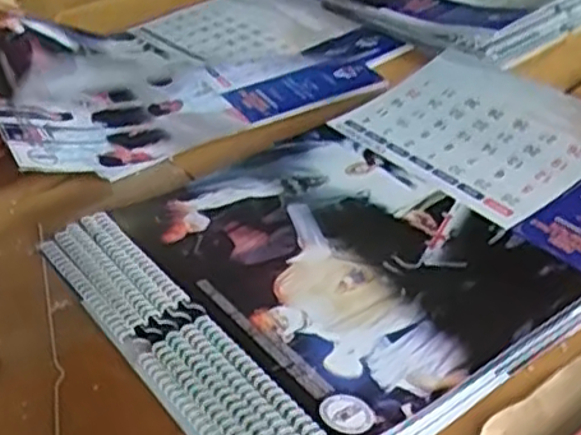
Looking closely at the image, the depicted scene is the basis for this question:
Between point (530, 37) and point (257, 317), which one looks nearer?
point (257, 317)

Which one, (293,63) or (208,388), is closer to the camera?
(208,388)

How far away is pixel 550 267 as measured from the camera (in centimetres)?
74.0

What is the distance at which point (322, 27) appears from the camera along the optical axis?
4.162 feet

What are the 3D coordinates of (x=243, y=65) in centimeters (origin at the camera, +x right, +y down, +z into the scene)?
(-7.2, -23.2, 118.3)

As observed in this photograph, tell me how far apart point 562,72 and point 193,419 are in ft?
2.564

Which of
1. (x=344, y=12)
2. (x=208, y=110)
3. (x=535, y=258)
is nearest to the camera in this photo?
(x=535, y=258)

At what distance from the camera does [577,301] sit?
69.9 centimetres

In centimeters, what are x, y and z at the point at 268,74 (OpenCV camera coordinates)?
(-3.2, -21.3, 115.6)

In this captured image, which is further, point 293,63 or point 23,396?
point 293,63

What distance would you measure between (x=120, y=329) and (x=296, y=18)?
788 mm

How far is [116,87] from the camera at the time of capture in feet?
3.643

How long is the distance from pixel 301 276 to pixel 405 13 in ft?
2.149

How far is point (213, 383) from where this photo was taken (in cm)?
61.7

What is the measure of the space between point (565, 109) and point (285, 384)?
515 mm

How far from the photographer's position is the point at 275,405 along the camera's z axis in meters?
0.604

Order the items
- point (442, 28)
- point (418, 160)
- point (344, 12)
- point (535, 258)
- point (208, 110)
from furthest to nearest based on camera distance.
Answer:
1. point (344, 12)
2. point (442, 28)
3. point (208, 110)
4. point (418, 160)
5. point (535, 258)

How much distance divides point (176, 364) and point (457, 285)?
265 millimetres

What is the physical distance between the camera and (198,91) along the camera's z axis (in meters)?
1.108

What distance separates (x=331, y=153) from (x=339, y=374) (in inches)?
13.18

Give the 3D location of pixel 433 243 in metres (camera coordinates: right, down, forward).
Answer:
(0.138, 0.025, 0.769)

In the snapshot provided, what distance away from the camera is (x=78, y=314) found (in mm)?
762

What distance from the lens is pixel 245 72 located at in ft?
3.828
